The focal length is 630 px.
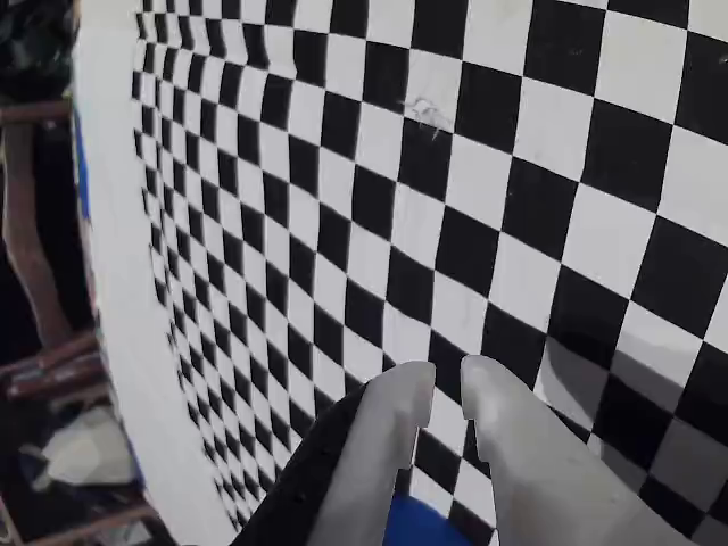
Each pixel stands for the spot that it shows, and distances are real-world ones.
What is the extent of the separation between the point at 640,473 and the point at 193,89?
0.845 feet

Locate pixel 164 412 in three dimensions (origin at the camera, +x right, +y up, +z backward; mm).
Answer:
(-212, -125, -493)

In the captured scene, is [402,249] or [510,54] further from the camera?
[402,249]

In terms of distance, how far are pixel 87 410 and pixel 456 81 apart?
4.793ft

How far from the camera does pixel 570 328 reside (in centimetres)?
14.8

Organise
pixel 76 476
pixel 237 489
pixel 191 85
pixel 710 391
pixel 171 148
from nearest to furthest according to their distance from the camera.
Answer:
pixel 710 391 < pixel 191 85 < pixel 171 148 < pixel 237 489 < pixel 76 476

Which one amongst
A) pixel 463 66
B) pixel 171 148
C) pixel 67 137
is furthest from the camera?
pixel 67 137

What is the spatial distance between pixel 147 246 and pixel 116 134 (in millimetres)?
91

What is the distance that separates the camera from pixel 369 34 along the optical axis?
17.6cm

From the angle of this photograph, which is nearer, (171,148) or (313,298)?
(313,298)

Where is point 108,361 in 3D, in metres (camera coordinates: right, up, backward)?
(-0.355, -0.109, -0.652)

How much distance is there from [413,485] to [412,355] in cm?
5.8

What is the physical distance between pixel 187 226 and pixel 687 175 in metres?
0.277

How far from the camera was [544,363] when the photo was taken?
0.516ft

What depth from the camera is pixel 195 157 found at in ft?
0.966

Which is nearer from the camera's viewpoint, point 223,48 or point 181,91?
point 223,48

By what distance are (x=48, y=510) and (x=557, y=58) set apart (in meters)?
1.525

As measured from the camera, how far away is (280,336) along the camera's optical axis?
270mm

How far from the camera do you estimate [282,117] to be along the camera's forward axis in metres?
0.223

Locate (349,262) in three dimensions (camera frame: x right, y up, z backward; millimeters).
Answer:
(-20, 2, -212)

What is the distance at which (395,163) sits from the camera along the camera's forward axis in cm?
18.2

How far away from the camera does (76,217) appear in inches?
30.31

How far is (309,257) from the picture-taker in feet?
0.761
